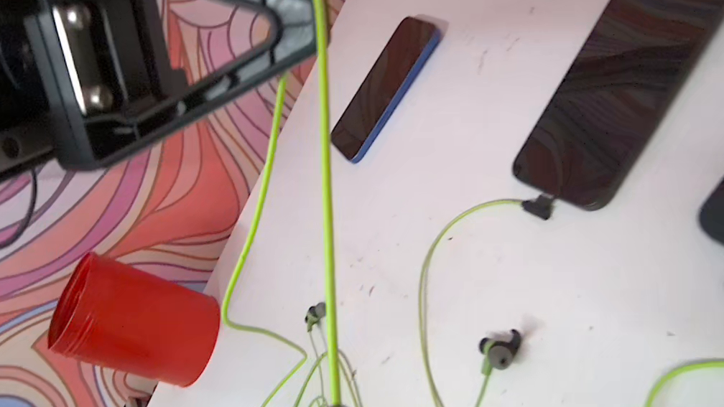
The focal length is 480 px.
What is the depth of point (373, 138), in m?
0.483
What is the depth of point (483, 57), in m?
0.414
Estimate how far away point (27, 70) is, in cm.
15.1
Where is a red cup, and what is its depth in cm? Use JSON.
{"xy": [135, 324], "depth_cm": 51.4}
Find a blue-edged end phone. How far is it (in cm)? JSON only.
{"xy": [413, 42], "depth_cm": 48.3}
